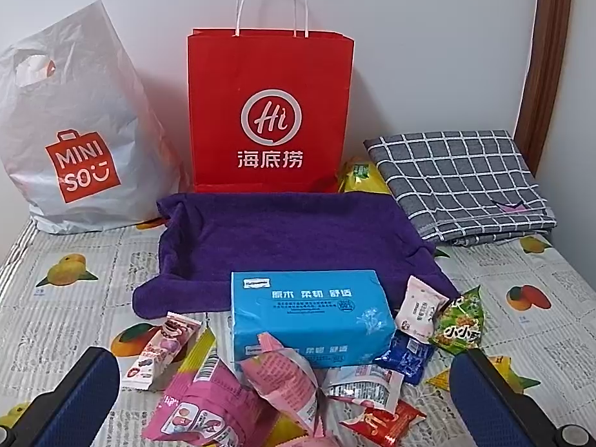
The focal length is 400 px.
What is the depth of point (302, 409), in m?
0.305
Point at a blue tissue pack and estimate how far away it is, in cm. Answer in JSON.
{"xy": [329, 315], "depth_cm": 36.2}
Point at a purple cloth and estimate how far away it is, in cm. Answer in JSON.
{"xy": [215, 236], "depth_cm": 55.5}
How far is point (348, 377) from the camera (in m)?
0.350
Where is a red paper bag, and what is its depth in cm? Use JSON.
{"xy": [268, 93], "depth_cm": 51.4}
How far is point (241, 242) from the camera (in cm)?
54.5
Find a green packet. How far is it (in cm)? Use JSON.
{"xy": [458, 326], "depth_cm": 38.9}
